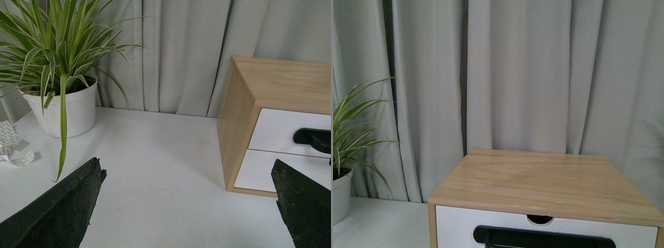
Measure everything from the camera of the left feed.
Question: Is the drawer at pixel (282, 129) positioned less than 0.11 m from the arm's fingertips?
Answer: nope

